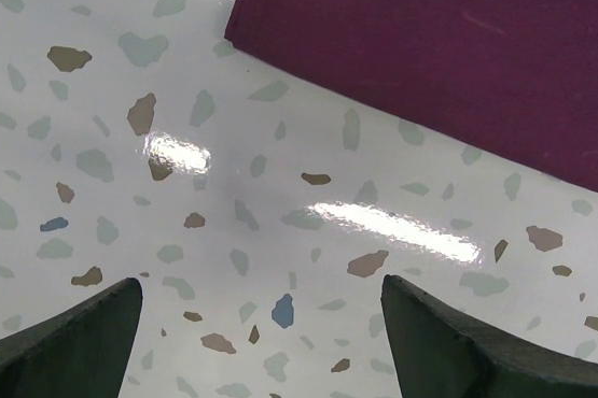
To get my fingers lined up with the cloth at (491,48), which way and how far do I move sideways (m)? Leave out the unit. Count right as positive. +0.097
From the fingertips, how far forward (along the gripper axis) is the cloth (m)? Leave out the unit. 0.090
